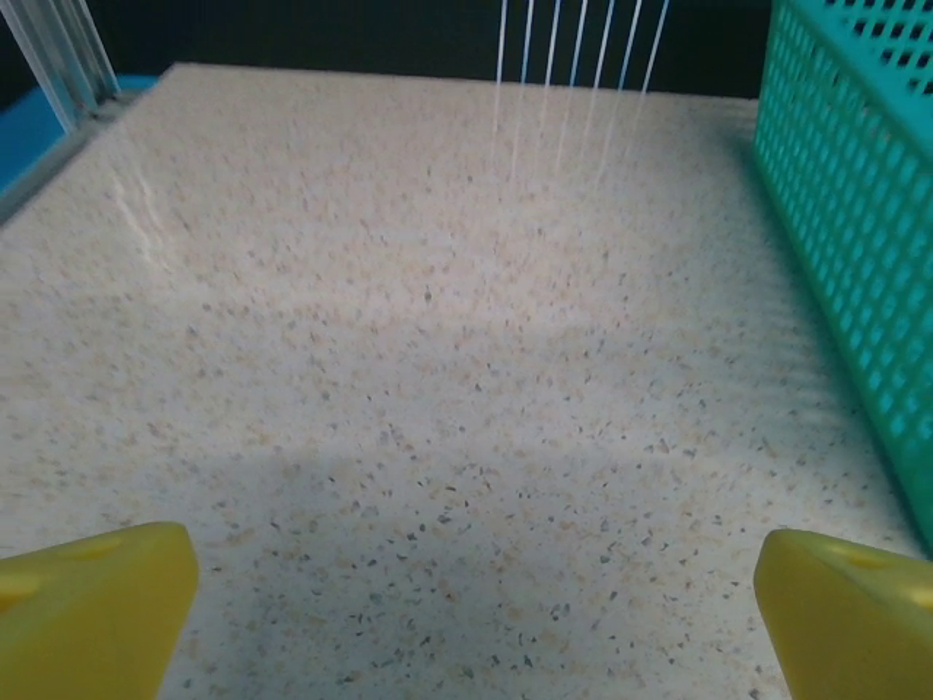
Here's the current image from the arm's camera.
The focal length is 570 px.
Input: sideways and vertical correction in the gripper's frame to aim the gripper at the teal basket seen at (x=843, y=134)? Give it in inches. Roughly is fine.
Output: Move 6 in to the right and 2 in up.
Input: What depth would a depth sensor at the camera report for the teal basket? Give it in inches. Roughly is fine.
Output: That's 9 in.
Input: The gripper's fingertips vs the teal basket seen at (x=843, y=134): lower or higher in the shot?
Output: The gripper's fingertips are lower in the shot.
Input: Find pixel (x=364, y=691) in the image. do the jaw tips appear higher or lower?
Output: The jaw tips are higher in the image.
